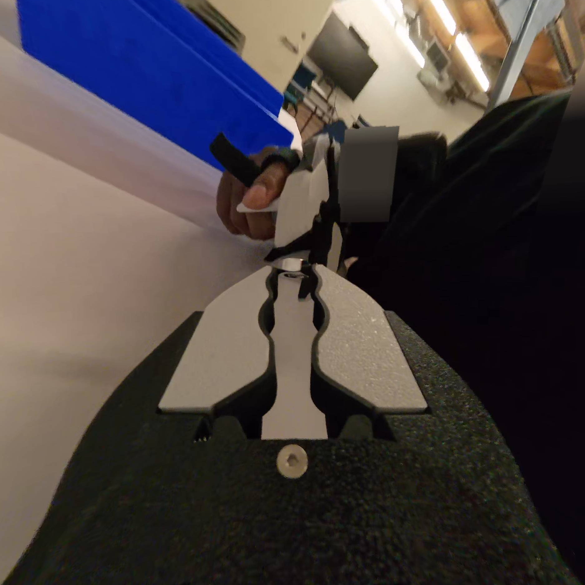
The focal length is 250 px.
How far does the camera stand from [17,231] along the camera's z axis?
15.4 centimetres

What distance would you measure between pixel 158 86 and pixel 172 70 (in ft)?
0.079

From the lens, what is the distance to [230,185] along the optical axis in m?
0.218

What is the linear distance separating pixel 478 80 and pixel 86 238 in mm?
6609

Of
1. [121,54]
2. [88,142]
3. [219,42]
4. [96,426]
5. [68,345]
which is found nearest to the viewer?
[96,426]

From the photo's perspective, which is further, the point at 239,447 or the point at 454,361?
the point at 454,361

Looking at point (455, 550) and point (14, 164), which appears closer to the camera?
point (455, 550)

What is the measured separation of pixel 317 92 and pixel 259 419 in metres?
5.197

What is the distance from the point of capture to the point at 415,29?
4.441m

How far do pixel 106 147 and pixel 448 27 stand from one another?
254.79 inches

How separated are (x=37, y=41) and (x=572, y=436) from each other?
55.6 centimetres

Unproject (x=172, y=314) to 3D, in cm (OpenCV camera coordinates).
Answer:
(-8.7, 1.6, 18.4)

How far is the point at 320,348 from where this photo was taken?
0.265 feet

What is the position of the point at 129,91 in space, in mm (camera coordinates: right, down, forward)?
(-180, -222, 279)

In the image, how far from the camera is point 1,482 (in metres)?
0.098

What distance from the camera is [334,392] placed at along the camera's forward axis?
0.068 metres

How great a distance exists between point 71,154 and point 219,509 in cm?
28.8

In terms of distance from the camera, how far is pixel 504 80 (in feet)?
9.440

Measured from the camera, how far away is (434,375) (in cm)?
7.2

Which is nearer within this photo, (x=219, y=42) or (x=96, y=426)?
(x=96, y=426)

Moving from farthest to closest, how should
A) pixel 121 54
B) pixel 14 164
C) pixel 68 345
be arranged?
pixel 121 54, pixel 14 164, pixel 68 345

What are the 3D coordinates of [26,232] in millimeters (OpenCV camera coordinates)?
(-164, -37, 157)

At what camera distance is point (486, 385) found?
0.210m
